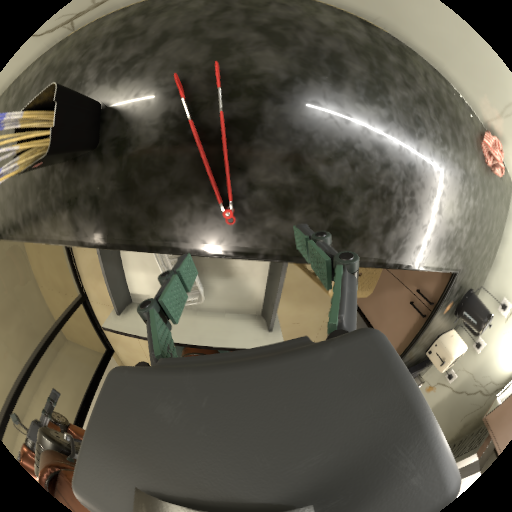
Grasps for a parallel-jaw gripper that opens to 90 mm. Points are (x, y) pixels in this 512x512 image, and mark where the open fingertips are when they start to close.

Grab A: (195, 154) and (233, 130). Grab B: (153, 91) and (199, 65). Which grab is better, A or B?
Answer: A

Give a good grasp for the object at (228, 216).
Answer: [[191, 144], [233, 133]]

